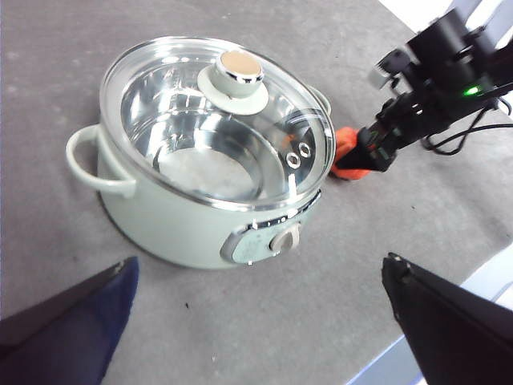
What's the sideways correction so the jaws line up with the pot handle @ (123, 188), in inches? Left 4.7 in
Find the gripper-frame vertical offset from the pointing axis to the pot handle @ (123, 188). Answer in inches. Down 1.3 in
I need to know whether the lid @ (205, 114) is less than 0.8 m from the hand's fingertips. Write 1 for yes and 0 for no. 1
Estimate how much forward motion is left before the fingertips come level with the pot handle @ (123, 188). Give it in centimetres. Roughly 18.0 cm
